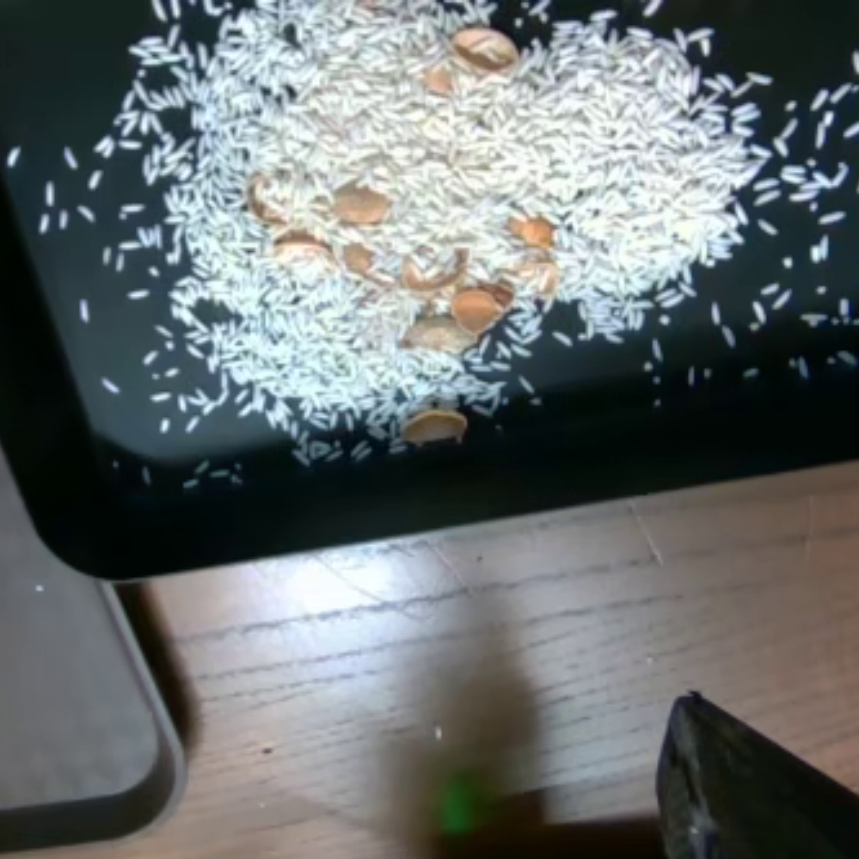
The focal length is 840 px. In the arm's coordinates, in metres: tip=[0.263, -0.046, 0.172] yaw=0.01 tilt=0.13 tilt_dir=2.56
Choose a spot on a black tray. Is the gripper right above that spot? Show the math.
Black tray: pixel (594, 447)
Spot straight below the gripper: (375, 370)
Gap right in the image: about 0.068 m
Gap up in the image: about -0.020 m
Image right, in the arm's axes = (cos(yaw), sin(yaw)) = (cos(0.01), sin(0.01)) = (1.000, 0.010)
Image up, in the arm's axes = (-sin(yaw), cos(yaw)) = (-0.010, 1.000)
Move = gap right * image right + gap up * image up = 0.068 * (1.000, 0.010) + (-0.020) * (-0.010, 1.000) = (0.068, -0.019) m
New position = tip + move = (0.263, -0.046) + (0.068, -0.019) = (0.331, -0.065) m
Length of the move = sqrt(0.068^2 + (-0.019)^2) = 0.071 m
Lined up (within 0.02 m)? 0.071 >= 0.02, so no
